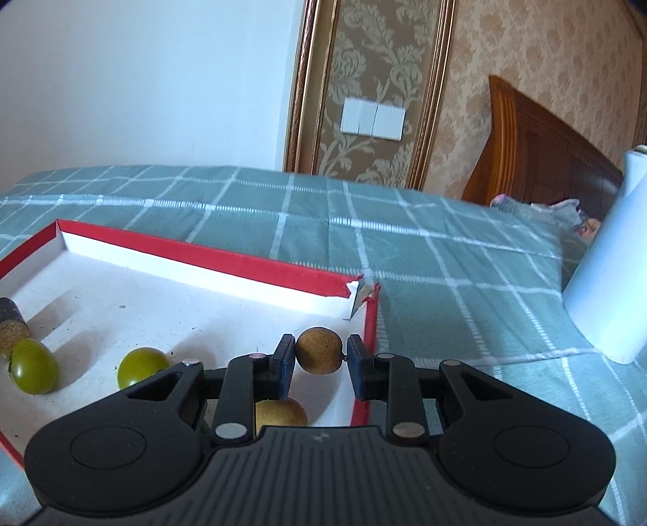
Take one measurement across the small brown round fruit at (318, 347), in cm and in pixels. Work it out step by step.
Real size ≈ 2.1 cm
Endpoints: (318, 327), (318, 374)
Apparent size = 374 − 327 = 47 px
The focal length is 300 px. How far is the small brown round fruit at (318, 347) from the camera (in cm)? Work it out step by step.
Distance from the camera = focal length × real size ÷ apparent size = 300 × 2.1 ÷ 47 = 13.4 cm
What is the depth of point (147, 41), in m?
0.477
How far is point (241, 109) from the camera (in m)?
0.655
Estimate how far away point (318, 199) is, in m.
0.409
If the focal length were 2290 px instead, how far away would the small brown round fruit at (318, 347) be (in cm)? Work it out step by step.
Distance from the camera = focal length × real size ÷ apparent size = 2290 × 2.1 ÷ 47 = 102.3 cm
